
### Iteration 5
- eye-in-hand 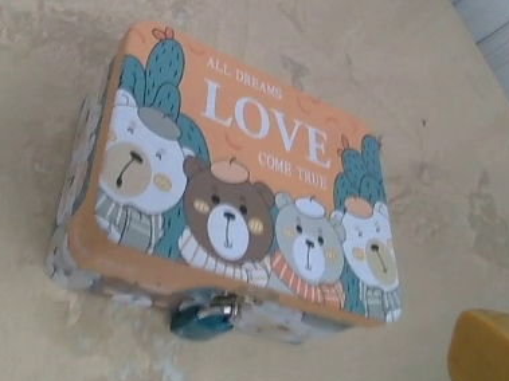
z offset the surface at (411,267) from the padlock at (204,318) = 16.2 centimetres
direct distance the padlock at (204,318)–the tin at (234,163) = 8.1 centimetres

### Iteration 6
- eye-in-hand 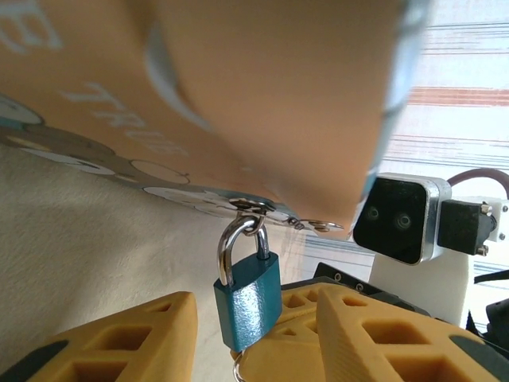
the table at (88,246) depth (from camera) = 9.1 centimetres
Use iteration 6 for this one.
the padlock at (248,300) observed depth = 9.8 centimetres
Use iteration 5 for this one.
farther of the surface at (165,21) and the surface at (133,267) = the surface at (165,21)

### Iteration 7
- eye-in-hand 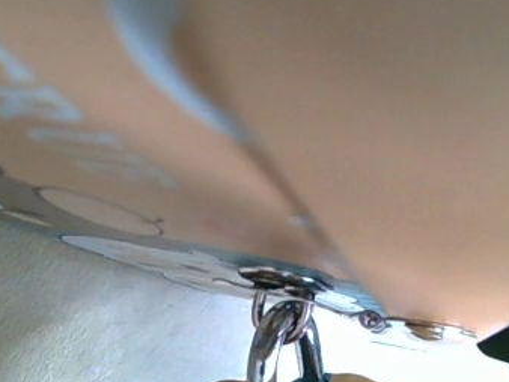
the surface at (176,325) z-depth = 15.3 centimetres
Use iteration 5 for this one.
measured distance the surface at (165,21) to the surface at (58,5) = 8.5 centimetres

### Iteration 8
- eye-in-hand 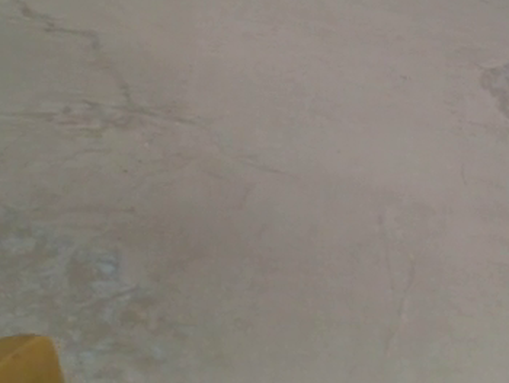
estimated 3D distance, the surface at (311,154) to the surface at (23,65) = 18.4 centimetres
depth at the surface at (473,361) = 30.0 centimetres
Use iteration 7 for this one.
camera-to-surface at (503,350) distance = 16.5 centimetres
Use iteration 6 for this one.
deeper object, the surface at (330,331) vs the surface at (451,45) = the surface at (451,45)
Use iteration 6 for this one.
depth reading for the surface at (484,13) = 51.7 centimetres
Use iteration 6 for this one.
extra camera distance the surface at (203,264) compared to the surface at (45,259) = 9.0 centimetres
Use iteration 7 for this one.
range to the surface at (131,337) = 13.2 centimetres
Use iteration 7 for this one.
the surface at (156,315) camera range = 14.1 centimetres
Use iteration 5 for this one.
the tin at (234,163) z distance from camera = 26.1 centimetres
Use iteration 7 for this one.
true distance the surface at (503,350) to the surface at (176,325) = 9.3 centimetres
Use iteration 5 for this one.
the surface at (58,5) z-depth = 32.6 centimetres
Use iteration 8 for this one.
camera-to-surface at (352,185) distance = 35.0 centimetres
